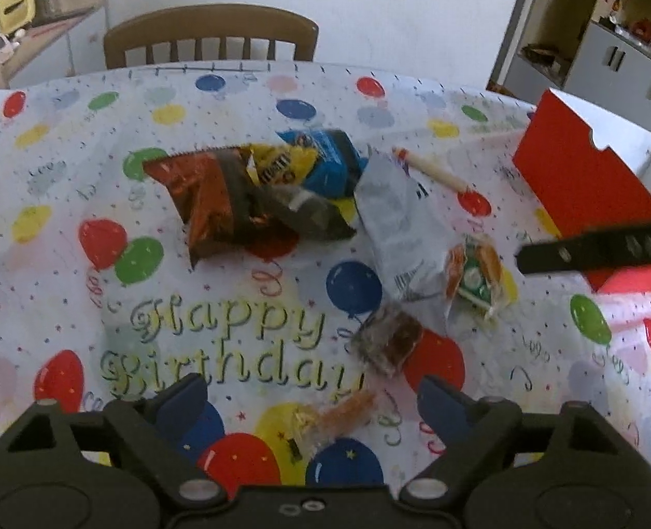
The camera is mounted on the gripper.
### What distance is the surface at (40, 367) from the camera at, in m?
Depth: 0.176 meters.

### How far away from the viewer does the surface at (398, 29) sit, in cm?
About 103.3 centimeters.

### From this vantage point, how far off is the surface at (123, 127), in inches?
Approximately 13.6 inches.

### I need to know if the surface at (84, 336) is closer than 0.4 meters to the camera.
yep

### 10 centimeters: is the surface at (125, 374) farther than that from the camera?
yep

